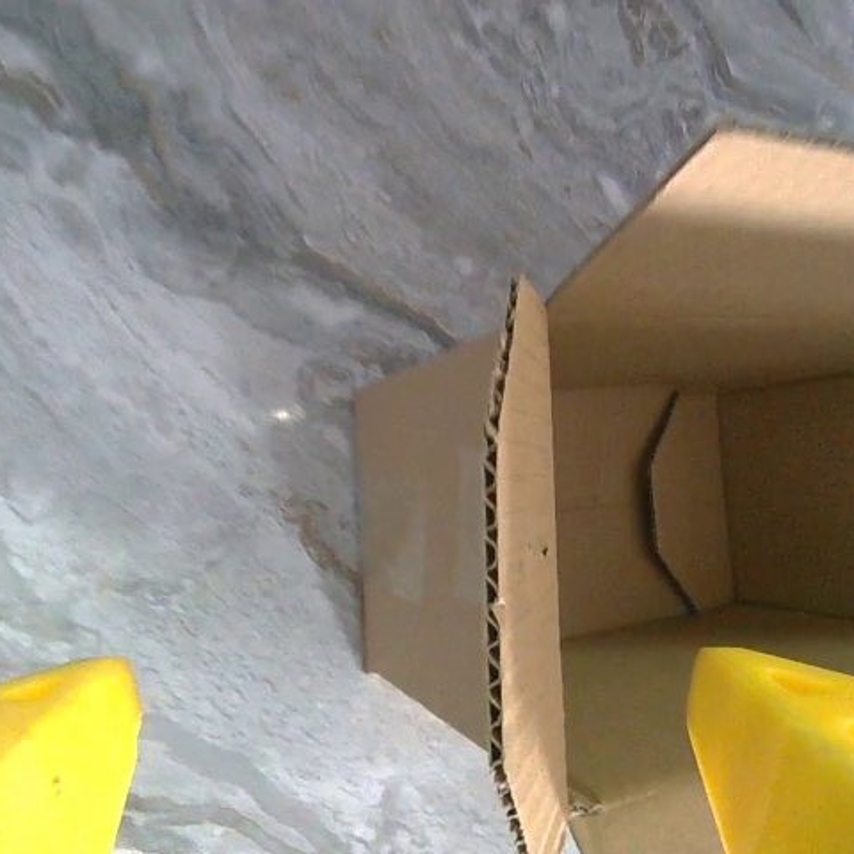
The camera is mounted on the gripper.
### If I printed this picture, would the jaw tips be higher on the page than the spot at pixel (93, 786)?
yes

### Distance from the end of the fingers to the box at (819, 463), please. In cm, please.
34 cm

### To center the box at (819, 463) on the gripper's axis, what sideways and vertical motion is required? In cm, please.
21 cm right and 10 cm down

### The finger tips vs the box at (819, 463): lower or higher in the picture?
lower

